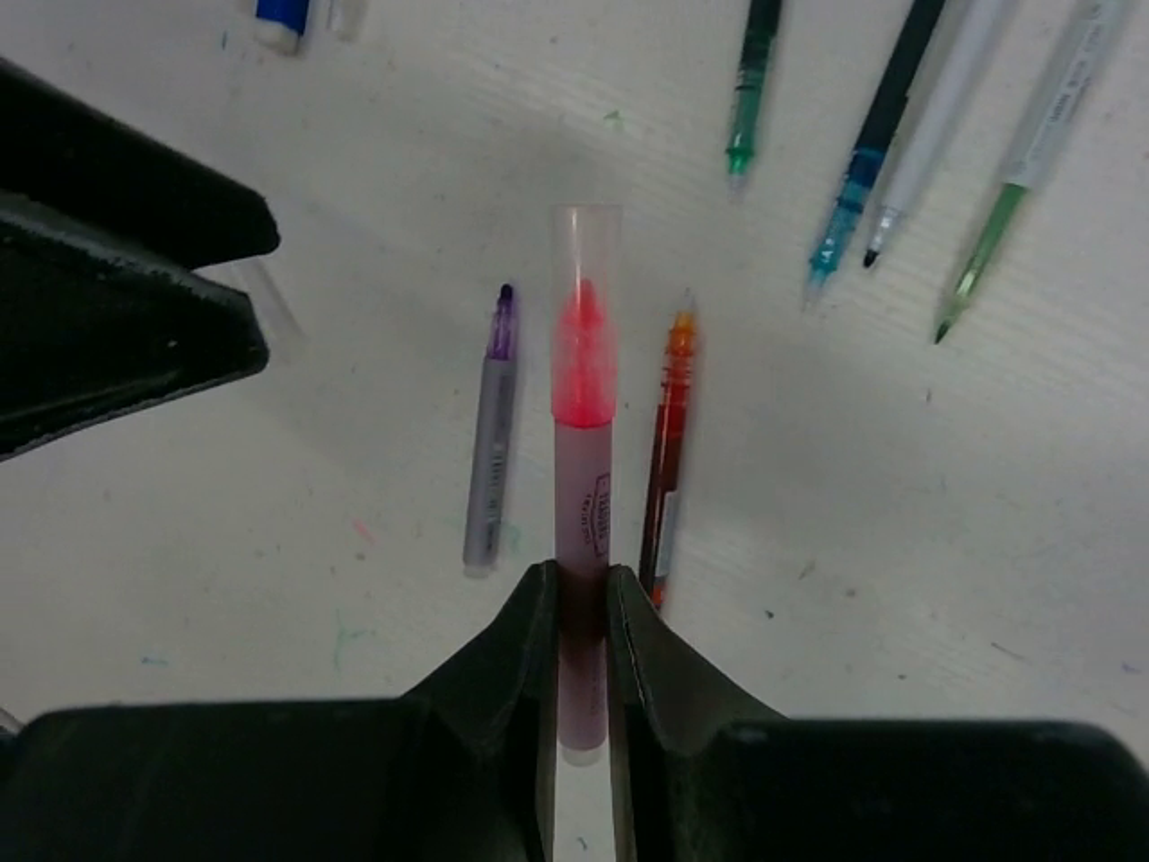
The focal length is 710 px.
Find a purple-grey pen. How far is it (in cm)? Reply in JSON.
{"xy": [499, 363], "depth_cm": 24.2}
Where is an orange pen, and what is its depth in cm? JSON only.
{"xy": [659, 519], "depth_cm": 23.4}
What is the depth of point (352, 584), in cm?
28.5
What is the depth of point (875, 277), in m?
0.210
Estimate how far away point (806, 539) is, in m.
0.228
